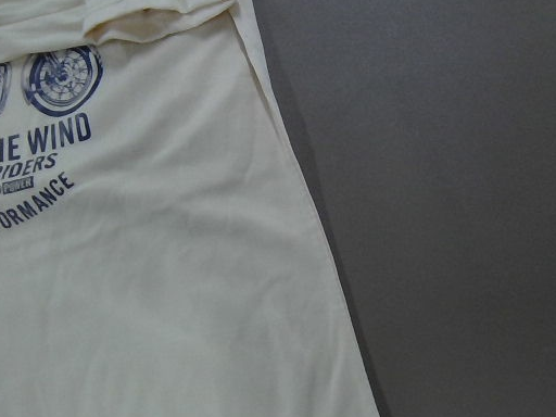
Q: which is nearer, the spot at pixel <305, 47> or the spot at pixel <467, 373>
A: the spot at pixel <467, 373>
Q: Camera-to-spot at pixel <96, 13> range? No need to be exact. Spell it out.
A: thirty centimetres
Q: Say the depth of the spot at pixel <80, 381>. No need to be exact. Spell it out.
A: twenty-eight centimetres
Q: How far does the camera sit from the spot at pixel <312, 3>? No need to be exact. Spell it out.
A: twenty-nine centimetres
